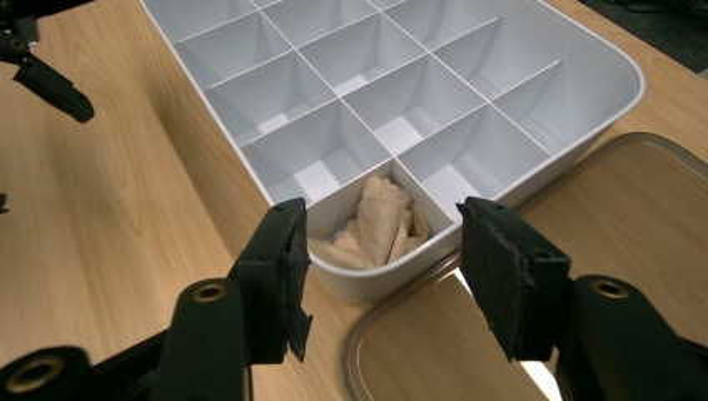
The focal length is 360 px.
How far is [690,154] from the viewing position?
0.273 m

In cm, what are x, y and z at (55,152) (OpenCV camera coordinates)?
(-25.3, -4.0, 30.6)

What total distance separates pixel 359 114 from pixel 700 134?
0.916 ft

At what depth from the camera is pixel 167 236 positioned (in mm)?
264

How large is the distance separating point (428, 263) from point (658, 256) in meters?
0.164

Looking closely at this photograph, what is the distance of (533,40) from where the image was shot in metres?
0.276

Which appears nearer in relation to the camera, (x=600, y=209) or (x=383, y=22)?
(x=600, y=209)

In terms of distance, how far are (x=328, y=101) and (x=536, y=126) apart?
174mm

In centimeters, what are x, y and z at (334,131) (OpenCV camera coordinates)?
(-1.4, -5.1, 27.0)

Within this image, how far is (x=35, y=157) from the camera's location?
30.4 cm

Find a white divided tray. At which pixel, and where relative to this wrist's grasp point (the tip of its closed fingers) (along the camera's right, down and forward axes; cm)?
[622, 79], offset (16.4, -8.5, 12.0)

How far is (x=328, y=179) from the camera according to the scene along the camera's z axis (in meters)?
0.280

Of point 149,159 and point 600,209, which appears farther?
point 149,159

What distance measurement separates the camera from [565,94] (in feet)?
0.901

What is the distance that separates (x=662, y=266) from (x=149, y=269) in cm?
34.8

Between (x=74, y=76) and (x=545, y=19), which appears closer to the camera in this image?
(x=545, y=19)

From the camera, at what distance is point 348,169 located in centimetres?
28.3

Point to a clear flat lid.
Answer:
(635,218)

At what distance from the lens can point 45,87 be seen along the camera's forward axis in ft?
0.676
